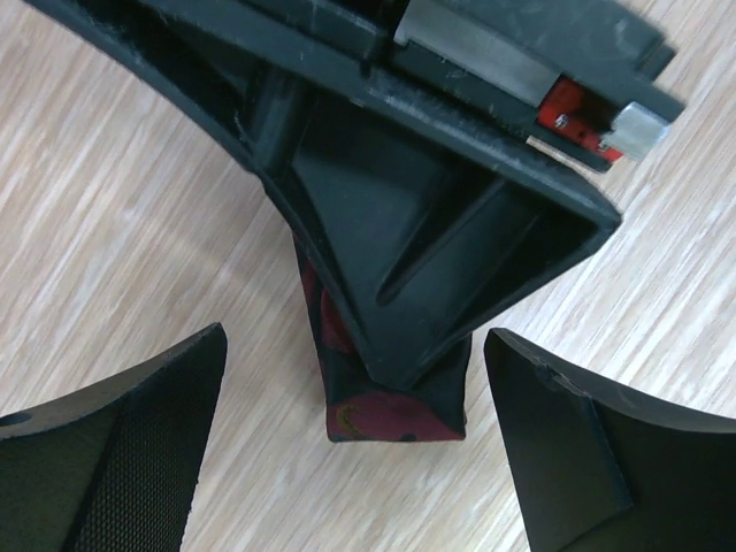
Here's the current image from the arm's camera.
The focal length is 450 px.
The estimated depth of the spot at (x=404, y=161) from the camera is 0.088 m.
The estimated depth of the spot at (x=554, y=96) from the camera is 0.075 m.
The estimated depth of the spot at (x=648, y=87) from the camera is 0.065 m.
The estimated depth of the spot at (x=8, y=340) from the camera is 0.173 m.
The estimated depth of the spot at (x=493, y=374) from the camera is 0.142 m.
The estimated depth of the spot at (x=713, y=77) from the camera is 0.162 m.
